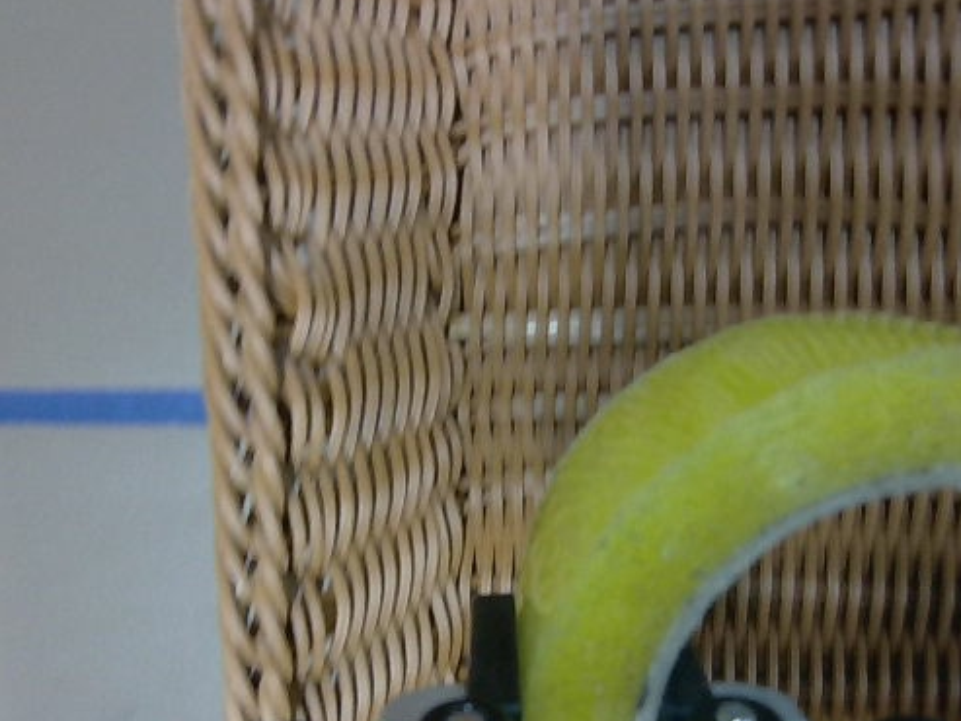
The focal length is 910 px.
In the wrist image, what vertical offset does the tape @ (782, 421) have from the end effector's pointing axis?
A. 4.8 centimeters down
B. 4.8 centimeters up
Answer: B
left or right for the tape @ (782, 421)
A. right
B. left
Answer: A
